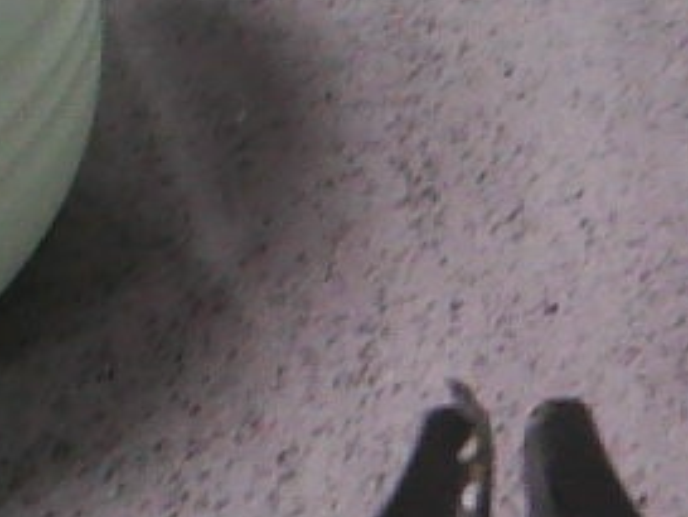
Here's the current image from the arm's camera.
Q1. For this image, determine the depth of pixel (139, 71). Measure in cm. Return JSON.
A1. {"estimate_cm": 34.9}

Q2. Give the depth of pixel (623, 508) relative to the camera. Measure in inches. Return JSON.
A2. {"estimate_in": 3.6}

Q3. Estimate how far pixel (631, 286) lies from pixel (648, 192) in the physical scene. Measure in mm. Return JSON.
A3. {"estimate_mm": 29}

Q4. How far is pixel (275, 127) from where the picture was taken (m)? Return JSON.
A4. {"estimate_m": 0.319}

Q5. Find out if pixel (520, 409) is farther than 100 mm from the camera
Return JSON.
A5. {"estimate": true}

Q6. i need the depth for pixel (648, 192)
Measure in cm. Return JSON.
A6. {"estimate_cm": 27.6}

